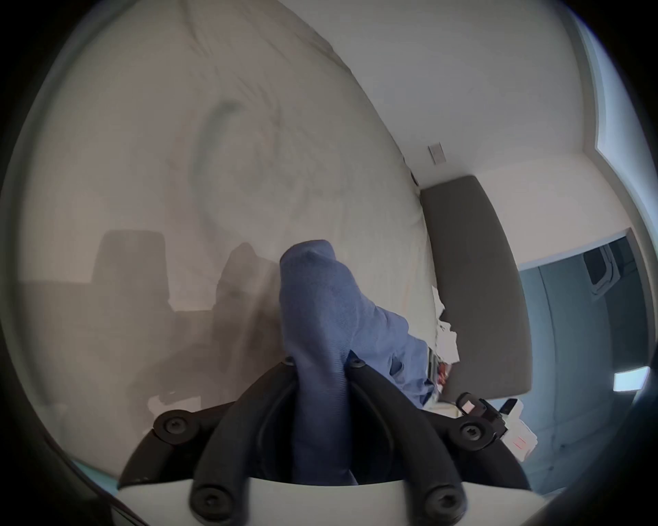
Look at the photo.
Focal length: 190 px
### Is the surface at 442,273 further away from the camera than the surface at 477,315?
yes

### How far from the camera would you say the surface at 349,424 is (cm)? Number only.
6.9

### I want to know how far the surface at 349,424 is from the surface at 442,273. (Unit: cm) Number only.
115.5

